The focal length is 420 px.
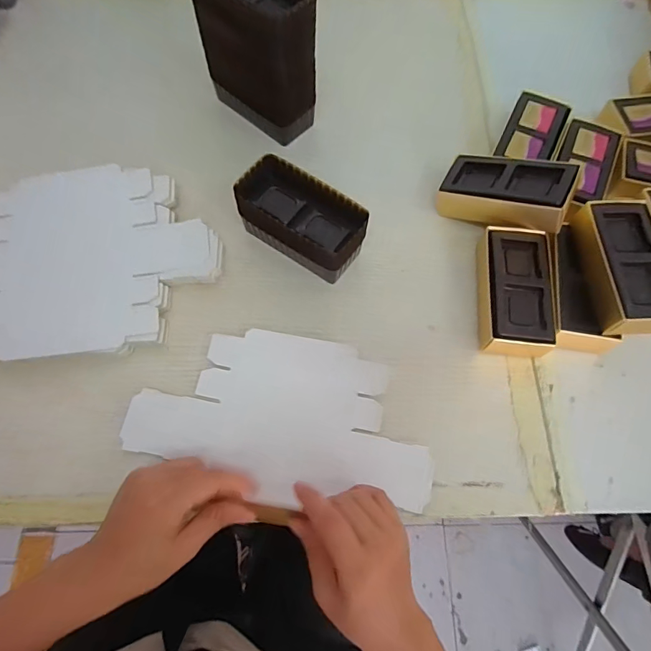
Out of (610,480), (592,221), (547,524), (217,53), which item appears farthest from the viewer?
(547,524)

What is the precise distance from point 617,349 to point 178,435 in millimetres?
390

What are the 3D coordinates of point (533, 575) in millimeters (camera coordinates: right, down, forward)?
(475, 573, 920)

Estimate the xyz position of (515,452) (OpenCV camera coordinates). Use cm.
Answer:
(15.7, 10.6, 34.1)

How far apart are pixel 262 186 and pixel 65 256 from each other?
19.4 centimetres

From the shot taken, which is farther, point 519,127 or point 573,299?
point 519,127

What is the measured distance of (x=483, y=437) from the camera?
346 millimetres

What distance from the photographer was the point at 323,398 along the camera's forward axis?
1.162ft

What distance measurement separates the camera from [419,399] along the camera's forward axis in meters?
0.353

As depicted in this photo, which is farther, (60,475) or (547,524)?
(547,524)

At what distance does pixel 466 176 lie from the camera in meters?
0.423

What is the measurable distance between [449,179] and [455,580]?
0.890 meters

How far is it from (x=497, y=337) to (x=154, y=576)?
307 mm

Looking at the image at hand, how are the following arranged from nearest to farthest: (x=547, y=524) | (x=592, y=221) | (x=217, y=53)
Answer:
(x=592, y=221) < (x=217, y=53) < (x=547, y=524)

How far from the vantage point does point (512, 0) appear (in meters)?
0.602

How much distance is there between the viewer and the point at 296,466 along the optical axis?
1.087 feet

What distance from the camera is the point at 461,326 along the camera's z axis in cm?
39.1

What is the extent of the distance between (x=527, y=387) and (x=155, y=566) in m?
0.320

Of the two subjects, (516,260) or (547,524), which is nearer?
(516,260)

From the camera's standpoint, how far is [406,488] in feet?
1.069

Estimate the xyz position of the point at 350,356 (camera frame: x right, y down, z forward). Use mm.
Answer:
(22, 28, 366)

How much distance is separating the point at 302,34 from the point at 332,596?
0.446 metres

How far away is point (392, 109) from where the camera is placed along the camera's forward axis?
499 mm
